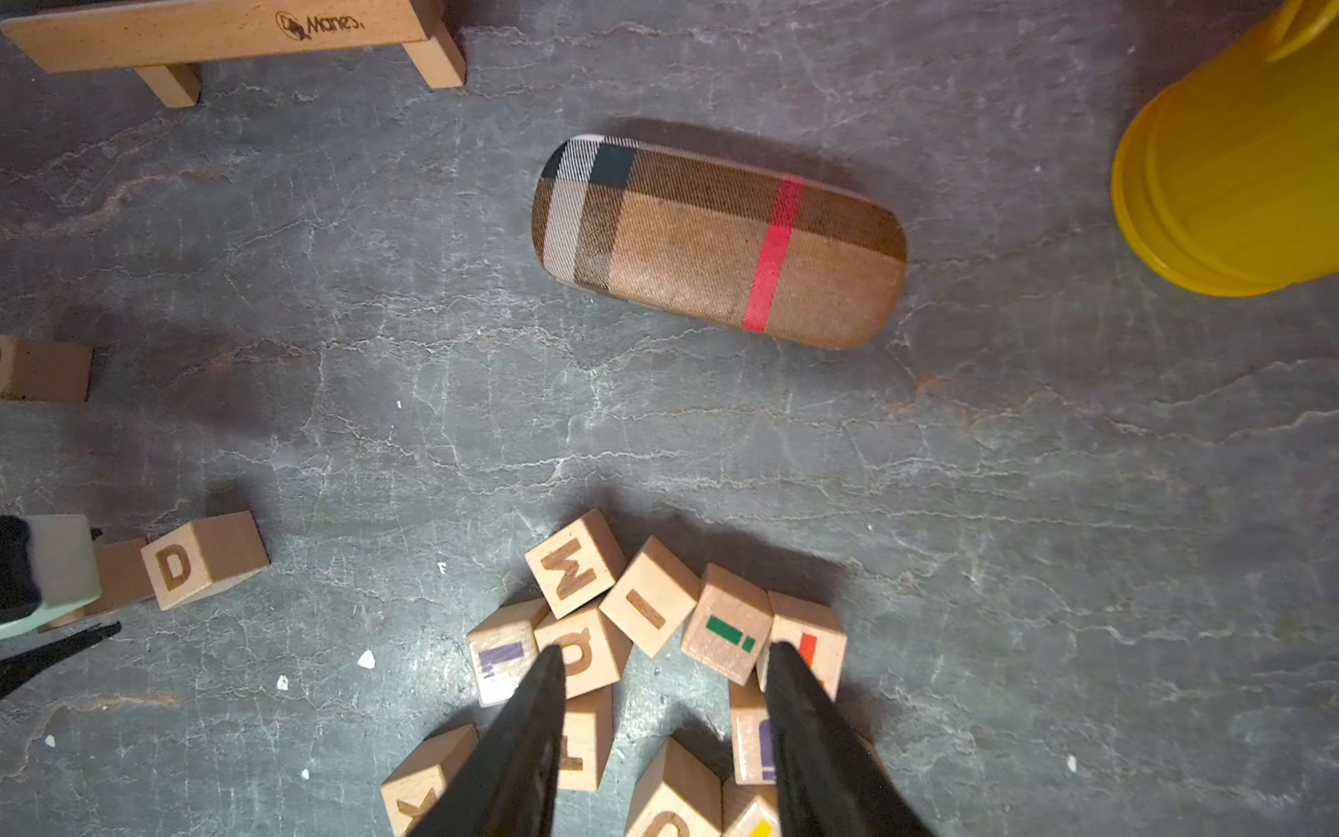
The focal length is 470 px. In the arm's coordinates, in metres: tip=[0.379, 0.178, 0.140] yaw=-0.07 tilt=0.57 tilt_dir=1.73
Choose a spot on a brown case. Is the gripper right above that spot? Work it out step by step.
Brown case: pixel (736, 245)
Where the gripper would land: (702, 551)
Offset right in the picture ≈ 0.017 m
Offset up in the picture ≈ 0.120 m
Picture right, in the arm's axes = (cos(yaw), sin(yaw)) = (cos(-0.07), sin(-0.07)) = (0.998, -0.070)
Picture up, in the arm's axes = (-sin(yaw), cos(yaw)) = (0.070, 0.998)
Move = offset right * picture right + offset up * picture up = 0.017 * (0.998, -0.070) + 0.120 * (0.070, 0.998) = (0.025, 0.119) m
Goal = tip + move = (0.379, 0.178) + (0.025, 0.119) = (0.404, 0.297) m
Distance to move = sqrt(0.025^2 + 0.119^2) = 0.122 m
Lined up (within 0.02 m)? 0.122 >= 0.02, so no
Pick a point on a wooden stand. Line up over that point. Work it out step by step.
Wooden stand: pixel (155, 36)
Where the gripper would land: (702, 551)
Offset right in the picture ≈ -0.235 m
Offset up in the picture ≈ 0.211 m
Picture right, in the arm's axes = (cos(yaw), sin(yaw)) = (cos(-0.07), sin(-0.07)) = (0.998, -0.070)
Picture up, in the arm's axes = (-sin(yaw), cos(yaw)) = (0.070, 0.998)
Move = offset right * picture right + offset up * picture up = -0.235 * (0.998, -0.070) + 0.211 * (0.070, 0.998) = (-0.220, 0.227) m
Goal = tip + move = (0.379, 0.178) + (-0.220, 0.227) = (0.159, 0.405) m
Distance to move = sqrt((-0.220)^2 + 0.227^2) = 0.316 m
Lined up already (within 0.02 m)? 0.316 >= 0.02, so no
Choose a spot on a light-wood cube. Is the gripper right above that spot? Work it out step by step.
Light-wood cube: pixel (206, 556)
Where the gripper would land: (702, 551)
Offset right in the picture ≈ -0.232 m
Offset up in the picture ≈ -0.004 m
Picture right, in the arm's axes = (cos(yaw), sin(yaw)) = (cos(-0.07), sin(-0.07)) = (0.998, -0.070)
Picture up, in the arm's axes = (-sin(yaw), cos(yaw)) = (0.070, 0.998)
Move = offset right * picture right + offset up * picture up = -0.232 * (0.998, -0.070) + (-0.004) * (0.070, 0.998) = (-0.232, 0.012) m
Goal = tip + move = (0.379, 0.178) + (-0.232, 0.012) = (0.147, 0.190) m
Distance to move = sqrt((-0.232)^2 + 0.012^2) = 0.232 m
Lined up (within 0.02 m)? 0.232 >= 0.02, so no
